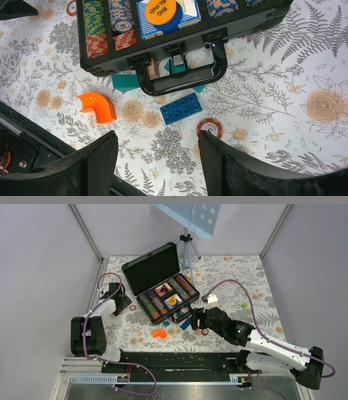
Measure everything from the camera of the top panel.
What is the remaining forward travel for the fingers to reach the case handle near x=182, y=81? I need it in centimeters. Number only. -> 14.0
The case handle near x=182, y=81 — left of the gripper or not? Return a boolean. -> False
